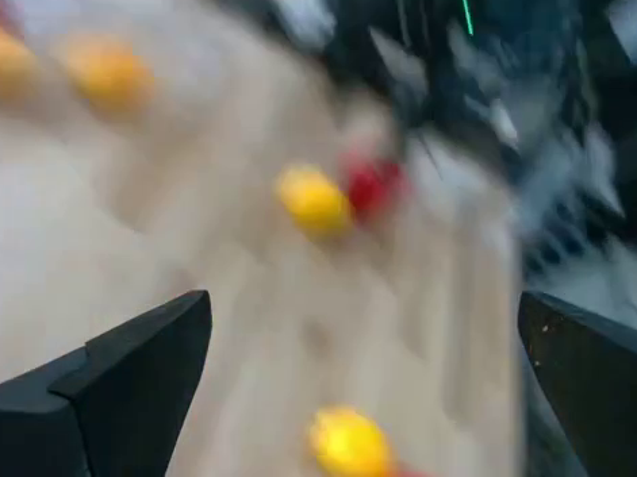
How far does the hand need to go straight ahead to be even with the yellow lemon at 314,199?
1: 35.5 cm
2: 24.2 cm
3: 52.1 cm
1
Quick one: lateral offset from the jaws to the yellow lemon at 314,199?
1: 2.8 cm right
2: 2.8 cm left
2
